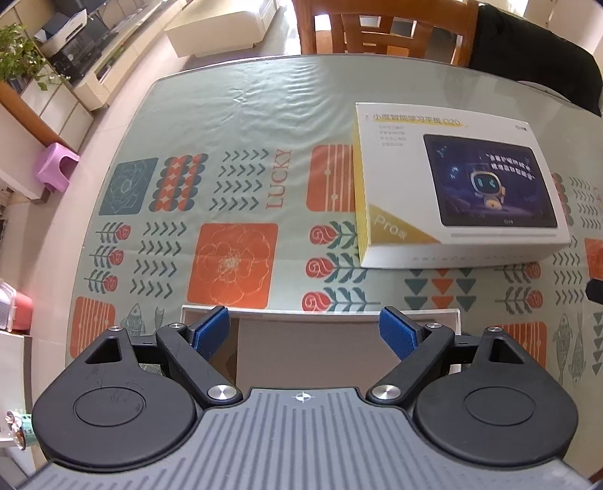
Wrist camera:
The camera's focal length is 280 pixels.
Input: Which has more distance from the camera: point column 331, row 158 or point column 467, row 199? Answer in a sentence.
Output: Out of point column 467, row 199 and point column 331, row 158, the one further from the camera is point column 331, row 158.
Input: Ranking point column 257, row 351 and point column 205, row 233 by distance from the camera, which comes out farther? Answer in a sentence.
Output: Of point column 257, row 351 and point column 205, row 233, the one with the larger depth is point column 205, row 233.
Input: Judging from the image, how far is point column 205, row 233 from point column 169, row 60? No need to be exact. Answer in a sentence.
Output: The distance of point column 205, row 233 from point column 169, row 60 is about 232 centimeters.
